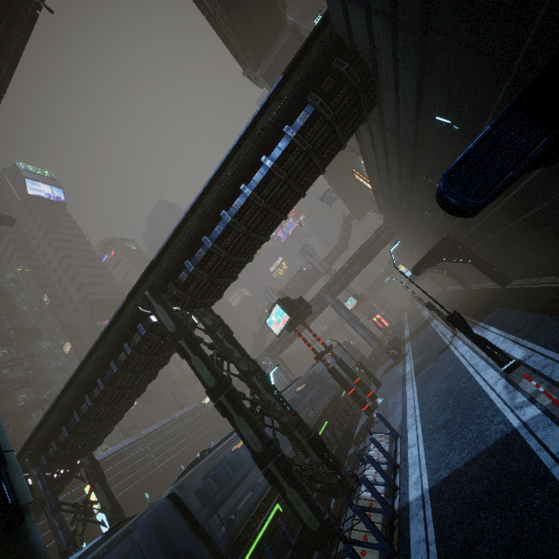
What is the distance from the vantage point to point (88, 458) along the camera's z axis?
1816 cm

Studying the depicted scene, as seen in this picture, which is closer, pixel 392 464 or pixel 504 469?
pixel 504 469

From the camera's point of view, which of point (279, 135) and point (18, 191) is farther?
point (18, 191)

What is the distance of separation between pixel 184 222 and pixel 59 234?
7399 centimetres

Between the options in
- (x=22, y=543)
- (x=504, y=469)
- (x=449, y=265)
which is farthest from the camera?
(x=449, y=265)

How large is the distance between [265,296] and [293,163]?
197 ft

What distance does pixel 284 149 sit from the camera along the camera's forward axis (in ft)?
34.4

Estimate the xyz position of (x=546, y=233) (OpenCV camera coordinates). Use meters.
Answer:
(10.46, -1.80, 10.96)

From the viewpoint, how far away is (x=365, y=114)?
1130 centimetres

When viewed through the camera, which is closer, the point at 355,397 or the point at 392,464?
the point at 392,464

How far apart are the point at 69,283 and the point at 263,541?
67.7 m

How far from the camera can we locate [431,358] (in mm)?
18062

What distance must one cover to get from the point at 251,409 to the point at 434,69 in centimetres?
1362

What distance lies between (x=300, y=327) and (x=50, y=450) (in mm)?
30617

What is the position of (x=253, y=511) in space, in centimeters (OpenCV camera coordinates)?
(-102, 915, 1103)

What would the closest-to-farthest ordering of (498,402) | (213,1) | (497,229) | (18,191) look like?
1. (498,402)
2. (497,229)
3. (213,1)
4. (18,191)

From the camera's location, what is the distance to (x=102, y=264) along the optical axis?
68.7 m

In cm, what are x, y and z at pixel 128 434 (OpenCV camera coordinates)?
(-2606, 2682, 4834)

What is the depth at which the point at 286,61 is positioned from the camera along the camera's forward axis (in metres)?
26.0

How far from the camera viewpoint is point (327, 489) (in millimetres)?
11734

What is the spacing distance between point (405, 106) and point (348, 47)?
114 inches

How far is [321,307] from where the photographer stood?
1594 inches

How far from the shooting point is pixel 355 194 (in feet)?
177
